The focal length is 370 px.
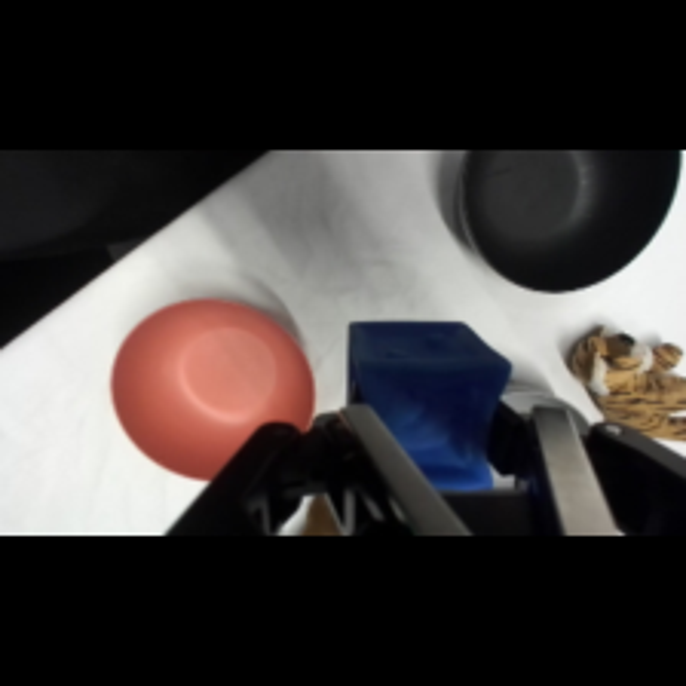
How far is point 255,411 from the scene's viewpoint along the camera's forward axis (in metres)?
0.385

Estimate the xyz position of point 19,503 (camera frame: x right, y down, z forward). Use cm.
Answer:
(-35.0, 16.9, 40.0)

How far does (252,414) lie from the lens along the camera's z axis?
1.266 feet

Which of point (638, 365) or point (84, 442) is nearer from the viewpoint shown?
point (638, 365)

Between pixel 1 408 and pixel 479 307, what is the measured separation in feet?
1.606

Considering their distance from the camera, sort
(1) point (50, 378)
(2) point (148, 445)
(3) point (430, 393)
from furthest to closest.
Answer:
(1) point (50, 378) → (2) point (148, 445) → (3) point (430, 393)

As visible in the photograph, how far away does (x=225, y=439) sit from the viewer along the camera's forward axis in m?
0.375

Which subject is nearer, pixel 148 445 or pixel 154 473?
pixel 148 445

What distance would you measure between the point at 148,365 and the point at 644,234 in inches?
17.46

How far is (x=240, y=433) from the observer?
38.2 centimetres

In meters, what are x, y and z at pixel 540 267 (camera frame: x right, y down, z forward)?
(0.182, -0.074, 0.343)

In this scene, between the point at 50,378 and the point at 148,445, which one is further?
the point at 50,378

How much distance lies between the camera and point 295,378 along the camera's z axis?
0.361m

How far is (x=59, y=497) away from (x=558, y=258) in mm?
567

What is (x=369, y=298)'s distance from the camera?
364 millimetres

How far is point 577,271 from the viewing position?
325 millimetres

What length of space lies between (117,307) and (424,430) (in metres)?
0.336

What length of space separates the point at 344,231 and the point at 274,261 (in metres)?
0.072

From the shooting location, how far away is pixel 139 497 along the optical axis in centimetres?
40.7

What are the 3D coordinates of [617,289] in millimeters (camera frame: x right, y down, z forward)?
(277, -59, 376)

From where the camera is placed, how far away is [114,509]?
1.342 feet

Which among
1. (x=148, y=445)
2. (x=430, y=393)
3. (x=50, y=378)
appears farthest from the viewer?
(x=50, y=378)

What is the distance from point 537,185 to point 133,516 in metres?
0.540
